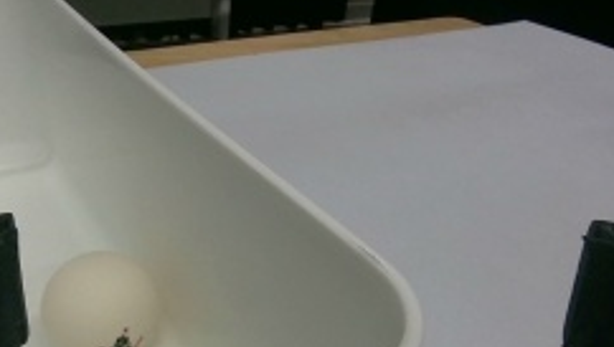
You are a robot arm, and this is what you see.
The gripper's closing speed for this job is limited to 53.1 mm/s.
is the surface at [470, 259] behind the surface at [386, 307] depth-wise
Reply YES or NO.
YES.
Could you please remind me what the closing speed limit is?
53.1 mm/s
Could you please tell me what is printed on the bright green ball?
The ball is white, not green; it has a small dark and red marking.
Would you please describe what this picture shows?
A white ball with a small printed mark sits inside a white plastic bin, beside a pale flat surface, with dark gripper fingers at both sides of the view.
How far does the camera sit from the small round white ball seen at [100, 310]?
About 6.6 inches.
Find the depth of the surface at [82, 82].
About 8.9 inches.
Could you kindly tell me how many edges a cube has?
12 edges
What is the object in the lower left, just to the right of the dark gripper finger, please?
A round white ball
